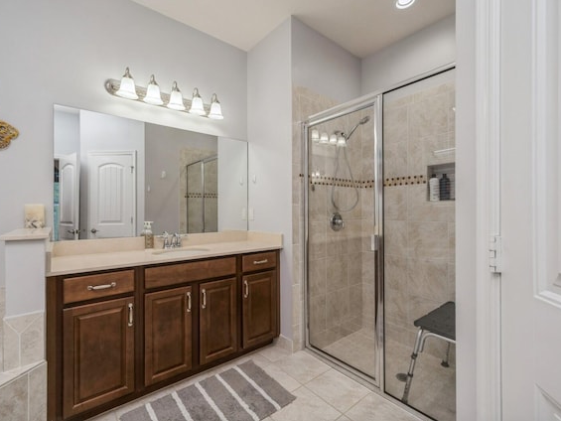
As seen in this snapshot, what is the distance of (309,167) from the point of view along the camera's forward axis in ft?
7.72

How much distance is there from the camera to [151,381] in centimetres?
170

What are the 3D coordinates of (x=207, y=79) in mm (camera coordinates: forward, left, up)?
(2493, 677, 1209)

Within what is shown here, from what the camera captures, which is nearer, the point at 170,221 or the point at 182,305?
the point at 182,305

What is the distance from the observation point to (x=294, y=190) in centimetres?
228

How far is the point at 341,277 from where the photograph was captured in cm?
239

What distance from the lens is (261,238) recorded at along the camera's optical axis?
8.35 feet

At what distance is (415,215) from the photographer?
6.70 ft

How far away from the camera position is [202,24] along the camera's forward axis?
2.35 metres

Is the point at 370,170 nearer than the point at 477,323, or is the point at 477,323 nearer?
the point at 477,323

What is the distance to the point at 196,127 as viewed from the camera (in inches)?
96.9

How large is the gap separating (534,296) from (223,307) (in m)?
1.84

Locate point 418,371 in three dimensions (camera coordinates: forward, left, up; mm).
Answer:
(1736, -910, -1062)

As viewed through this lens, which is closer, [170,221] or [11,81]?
[11,81]

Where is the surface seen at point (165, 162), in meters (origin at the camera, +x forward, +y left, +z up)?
(2.35, 1.00, 0.42)

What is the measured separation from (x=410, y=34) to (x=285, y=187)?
74.0 inches

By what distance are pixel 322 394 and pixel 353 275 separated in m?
0.94

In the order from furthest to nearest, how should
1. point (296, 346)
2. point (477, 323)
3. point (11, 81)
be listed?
point (296, 346) → point (11, 81) → point (477, 323)

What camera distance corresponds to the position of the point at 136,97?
2117mm

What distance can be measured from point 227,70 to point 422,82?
1821mm

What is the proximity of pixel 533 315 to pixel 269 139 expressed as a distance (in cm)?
224

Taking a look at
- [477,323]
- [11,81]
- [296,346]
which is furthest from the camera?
[296,346]

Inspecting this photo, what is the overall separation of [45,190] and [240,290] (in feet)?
4.83
